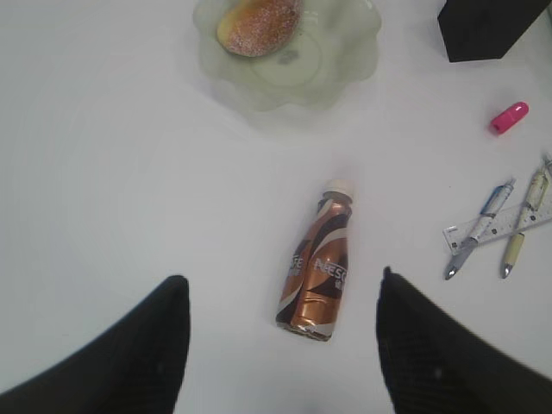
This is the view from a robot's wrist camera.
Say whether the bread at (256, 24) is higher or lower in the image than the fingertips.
The bread at (256, 24) is higher in the image.

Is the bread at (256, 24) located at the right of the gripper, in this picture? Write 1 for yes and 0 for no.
0

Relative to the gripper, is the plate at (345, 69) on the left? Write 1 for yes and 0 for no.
0

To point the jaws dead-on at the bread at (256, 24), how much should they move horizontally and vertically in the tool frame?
The sideways and vertical offset from the gripper's axis to the bread at (256, 24) is 2.8 cm left and 7.8 cm up.

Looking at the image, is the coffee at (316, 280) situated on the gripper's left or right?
Right.

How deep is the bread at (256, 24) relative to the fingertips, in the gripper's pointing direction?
Roughly 42.1 cm ahead of the tips.

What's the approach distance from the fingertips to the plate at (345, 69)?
Close to 43.2 cm.

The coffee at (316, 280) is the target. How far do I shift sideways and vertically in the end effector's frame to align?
It's 3.4 cm right and 14.9 cm down in the gripper's frame.

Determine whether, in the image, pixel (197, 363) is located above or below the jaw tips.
Pixel (197, 363) appears below the jaw tips in the image.

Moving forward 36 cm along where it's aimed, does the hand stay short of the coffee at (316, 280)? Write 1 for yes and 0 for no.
0

